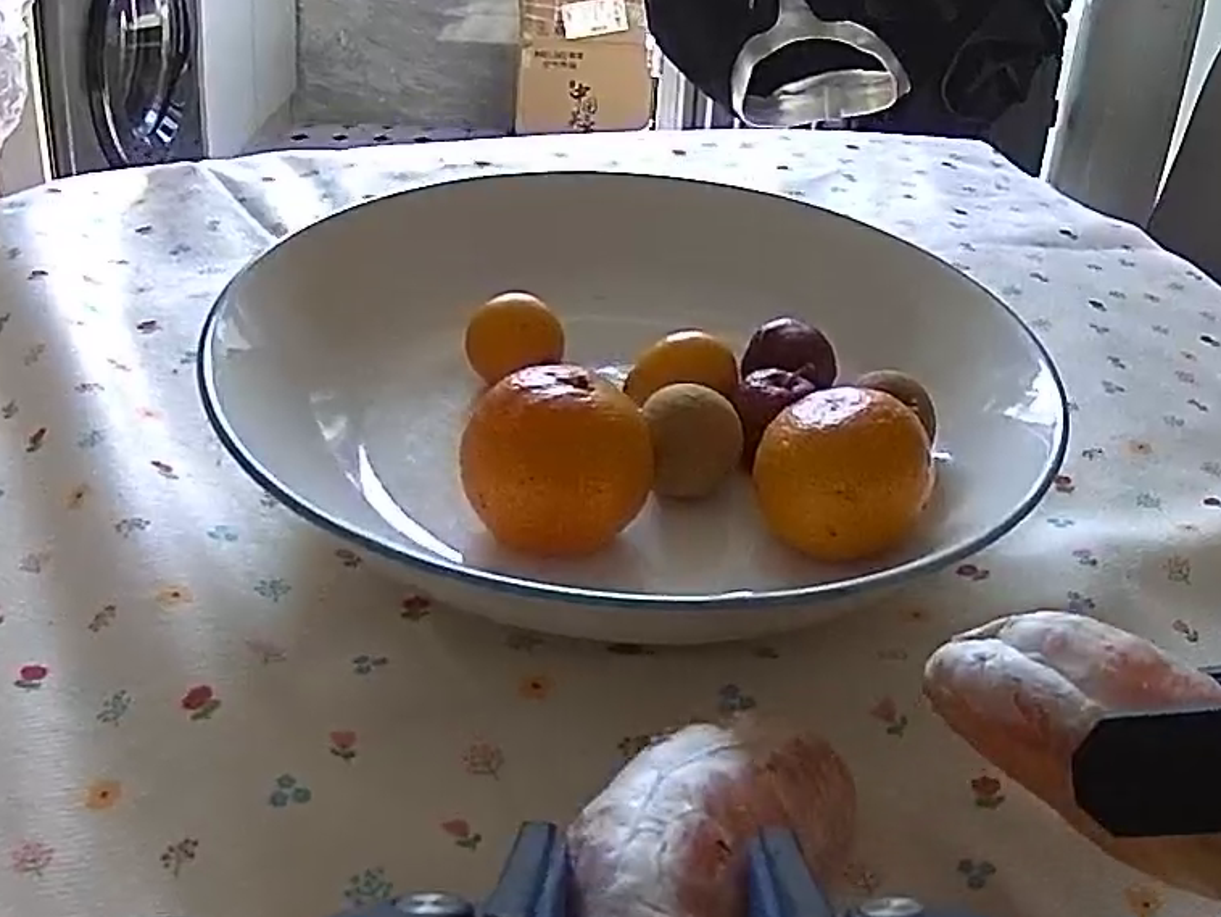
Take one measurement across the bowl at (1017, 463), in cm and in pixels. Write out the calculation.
Actual span ≈ 19.3 cm
Edge pixels: (198, 373), (1064, 446)
Span in pixels = sqrt((1064 - 198)^2 + (446 - 373)^2) = 869 px
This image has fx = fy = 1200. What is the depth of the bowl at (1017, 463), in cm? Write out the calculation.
Distance from the camera = focal length * actual span / span in pixels = 1200 * 19.3 / 869 = 26.7 cm
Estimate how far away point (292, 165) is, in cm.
45.1
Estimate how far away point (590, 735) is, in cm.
22.6
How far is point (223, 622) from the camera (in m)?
0.238
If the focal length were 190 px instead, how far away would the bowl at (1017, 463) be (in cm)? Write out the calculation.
Distance from the camera = focal length * actual span / span in pixels = 190 * 19.3 / 869 = 4.2 cm
